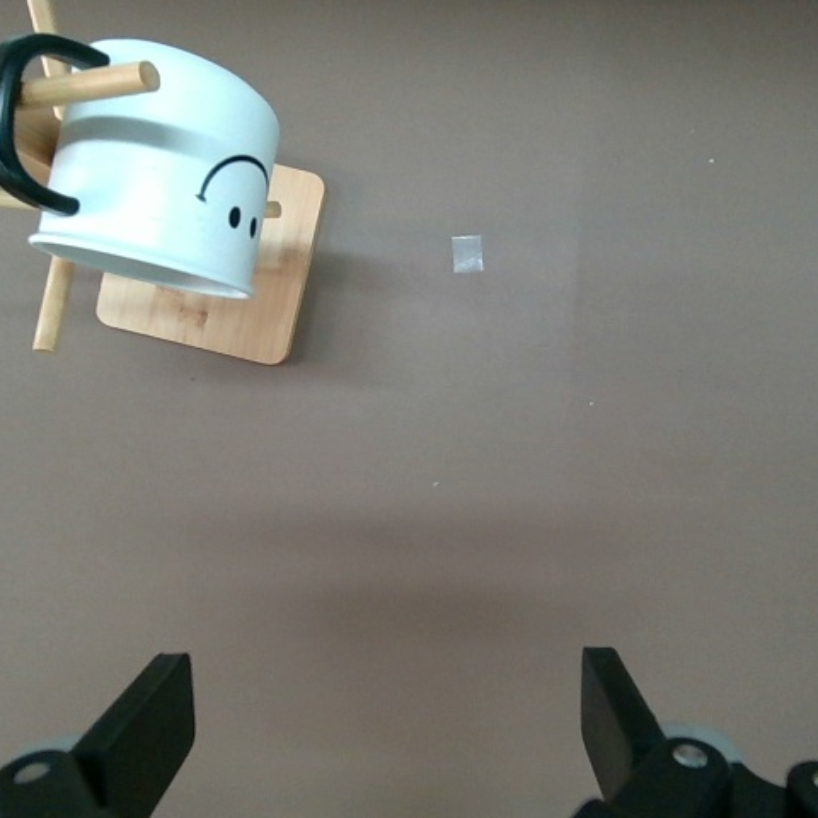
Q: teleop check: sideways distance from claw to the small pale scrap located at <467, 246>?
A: 38 mm right
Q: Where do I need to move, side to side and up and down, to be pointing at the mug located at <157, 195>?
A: 93 mm left and 137 mm up
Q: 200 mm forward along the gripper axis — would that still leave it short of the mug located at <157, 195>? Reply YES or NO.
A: NO
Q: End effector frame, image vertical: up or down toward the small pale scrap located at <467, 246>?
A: Up
